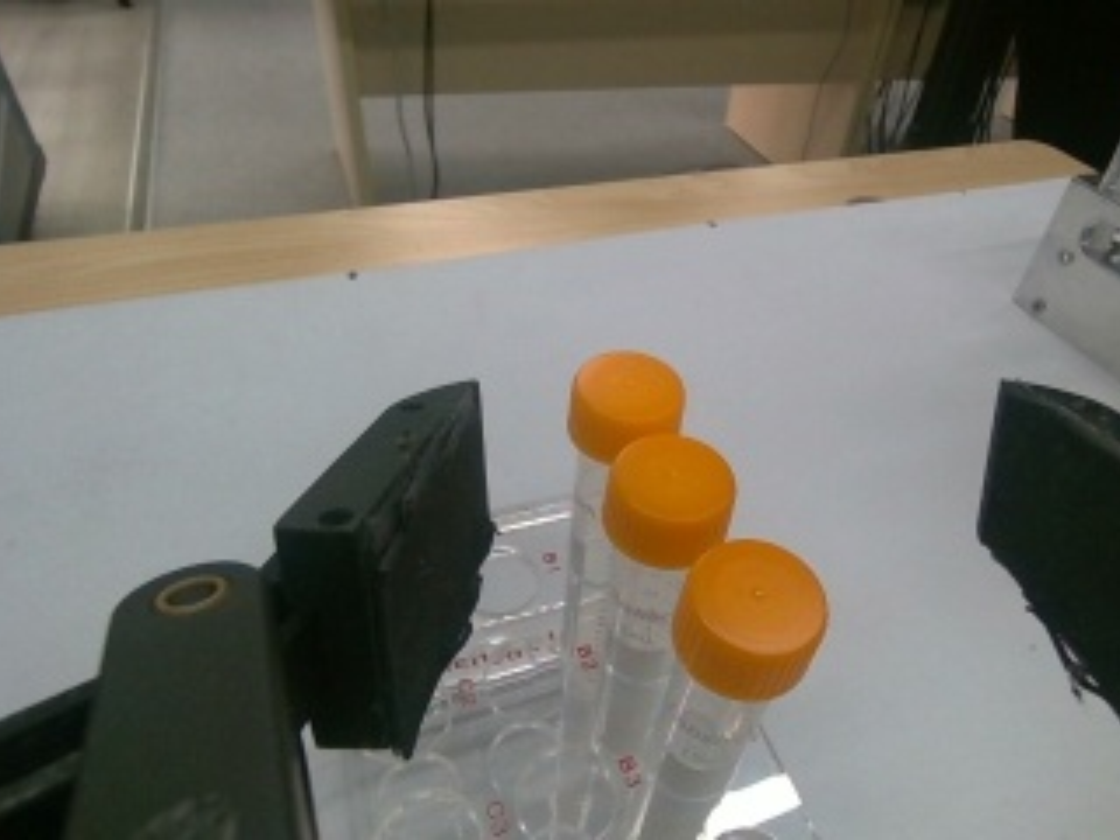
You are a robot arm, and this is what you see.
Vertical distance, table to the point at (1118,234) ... 5.9cm
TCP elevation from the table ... 13.4cm
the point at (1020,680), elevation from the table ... 0.0cm
